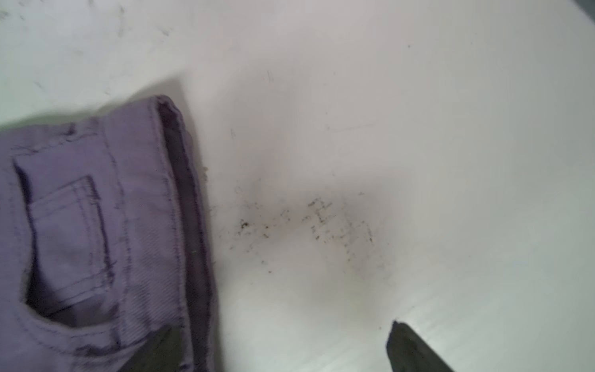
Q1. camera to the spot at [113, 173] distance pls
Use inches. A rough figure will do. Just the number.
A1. 5

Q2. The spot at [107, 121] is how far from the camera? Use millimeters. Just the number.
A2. 128

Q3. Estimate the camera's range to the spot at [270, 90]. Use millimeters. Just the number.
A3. 143

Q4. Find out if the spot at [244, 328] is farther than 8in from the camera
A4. Nope

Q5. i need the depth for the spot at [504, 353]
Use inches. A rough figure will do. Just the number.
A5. 5

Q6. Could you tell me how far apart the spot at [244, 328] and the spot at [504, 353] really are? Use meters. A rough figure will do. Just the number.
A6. 0.12

